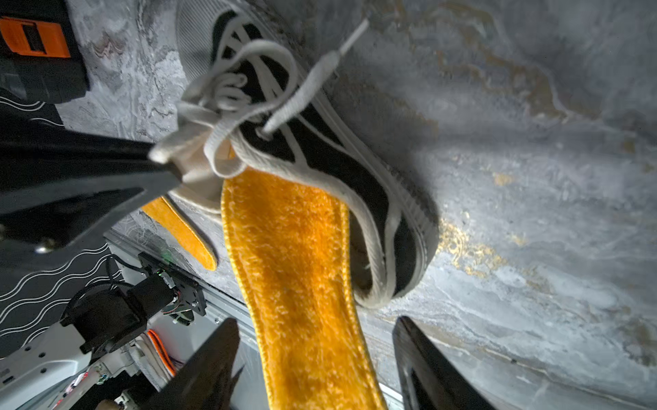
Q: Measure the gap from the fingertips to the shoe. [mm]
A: approx. 132 mm
